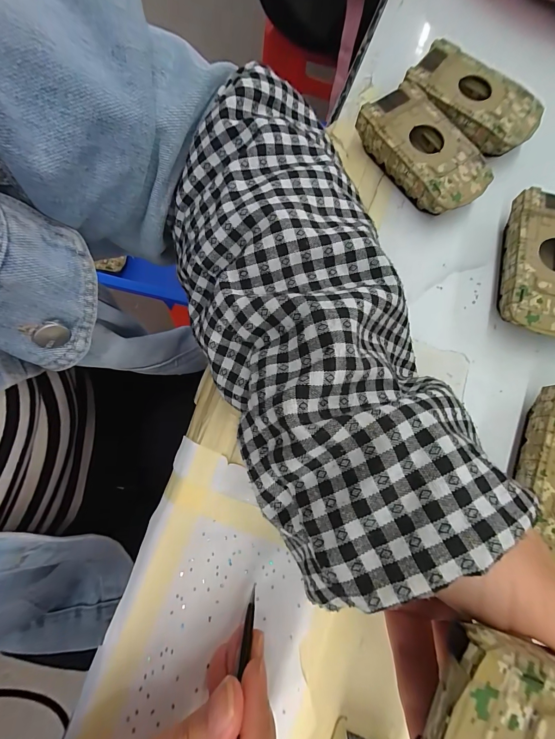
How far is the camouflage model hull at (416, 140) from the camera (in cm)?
22.6
